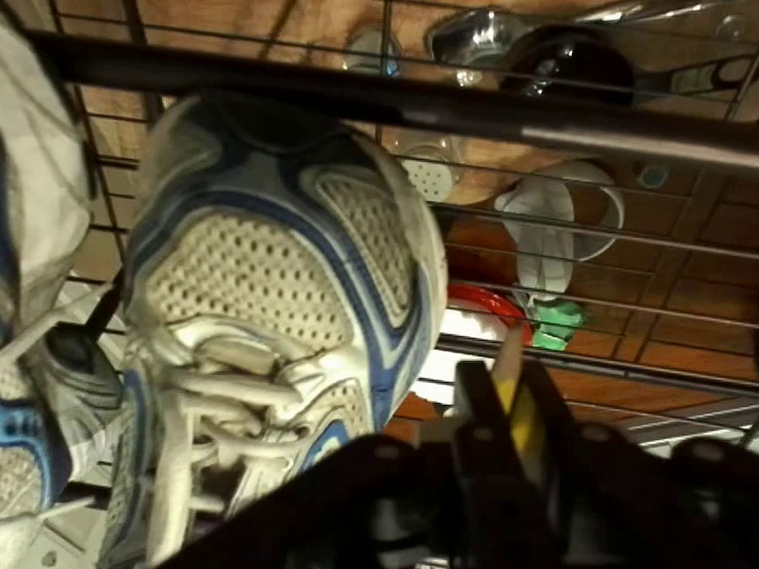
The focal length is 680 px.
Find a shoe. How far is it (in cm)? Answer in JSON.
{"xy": [284, 296], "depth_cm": 18.4}
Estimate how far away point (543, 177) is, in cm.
54.2
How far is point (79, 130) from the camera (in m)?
0.21
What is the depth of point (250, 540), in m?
0.10
